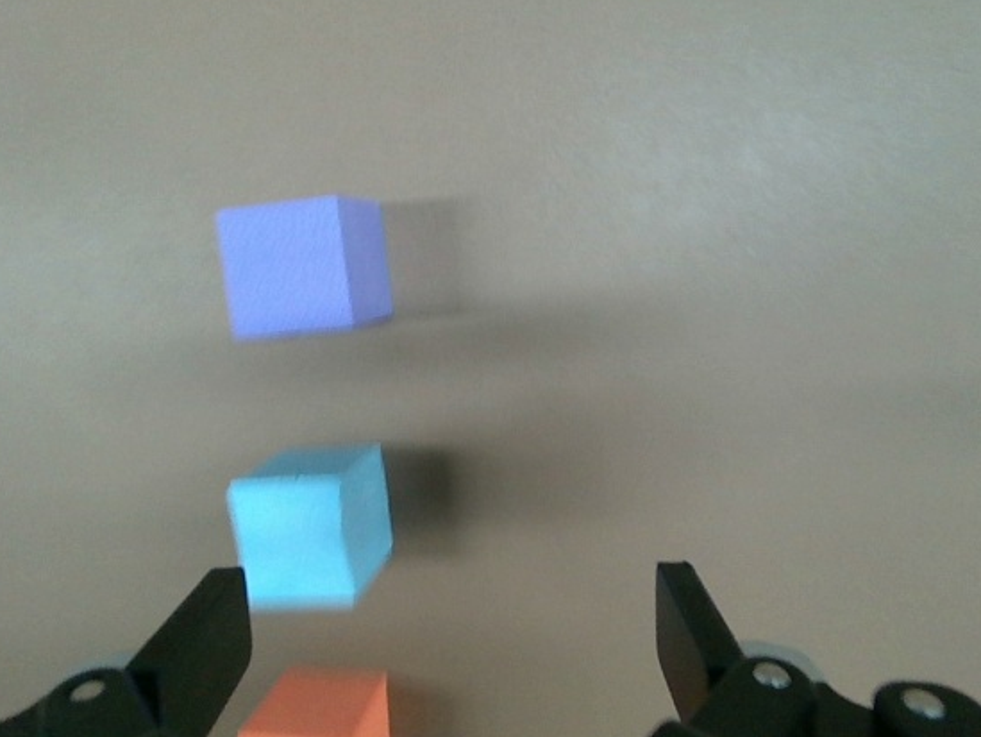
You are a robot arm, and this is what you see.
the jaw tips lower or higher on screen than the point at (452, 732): Higher
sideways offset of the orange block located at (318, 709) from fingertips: Left 87 mm
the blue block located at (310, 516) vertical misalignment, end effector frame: Down 47 mm
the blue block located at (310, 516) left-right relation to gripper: Left
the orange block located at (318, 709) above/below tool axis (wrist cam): Down 174 mm
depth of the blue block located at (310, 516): 322 mm
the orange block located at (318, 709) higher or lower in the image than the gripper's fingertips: Lower
